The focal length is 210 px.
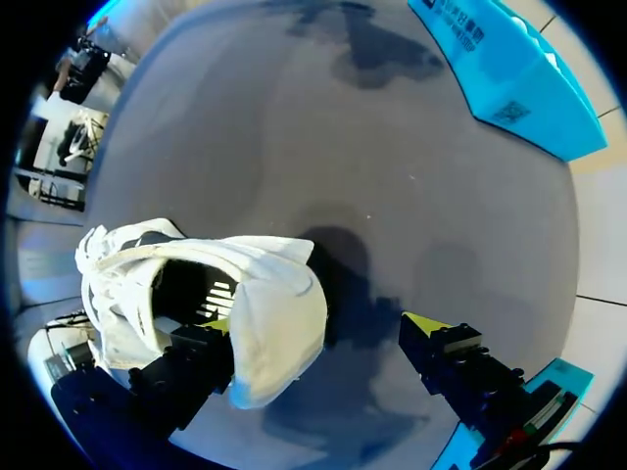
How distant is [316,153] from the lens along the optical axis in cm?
16.9

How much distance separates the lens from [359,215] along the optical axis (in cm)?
16.8

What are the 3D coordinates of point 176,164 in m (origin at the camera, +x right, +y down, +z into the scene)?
(-0.164, -0.083, 0.170)

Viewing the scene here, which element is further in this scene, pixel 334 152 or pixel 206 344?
pixel 334 152

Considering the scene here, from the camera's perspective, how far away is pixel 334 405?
0.536ft

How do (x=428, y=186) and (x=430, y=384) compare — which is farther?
(x=428, y=186)

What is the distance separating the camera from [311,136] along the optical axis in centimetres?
16.9

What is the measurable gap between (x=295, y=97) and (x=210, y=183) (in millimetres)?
120

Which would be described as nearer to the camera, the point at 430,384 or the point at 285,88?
the point at 430,384

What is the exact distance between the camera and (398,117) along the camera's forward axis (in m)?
0.169

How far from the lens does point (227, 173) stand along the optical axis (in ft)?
0.555

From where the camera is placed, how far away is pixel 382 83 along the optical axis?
17.0 cm

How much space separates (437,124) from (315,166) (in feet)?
0.453

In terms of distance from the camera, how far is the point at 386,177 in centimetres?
16.8

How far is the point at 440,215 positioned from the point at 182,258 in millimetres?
196

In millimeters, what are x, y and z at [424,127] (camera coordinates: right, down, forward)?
(98, -114, 169)

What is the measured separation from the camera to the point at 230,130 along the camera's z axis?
17.0cm

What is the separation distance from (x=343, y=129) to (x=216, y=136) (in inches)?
5.09

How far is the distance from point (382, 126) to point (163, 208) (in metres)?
0.241

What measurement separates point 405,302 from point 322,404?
0.448ft

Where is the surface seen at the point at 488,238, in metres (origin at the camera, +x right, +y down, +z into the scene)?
(0.167, -0.003, 0.166)
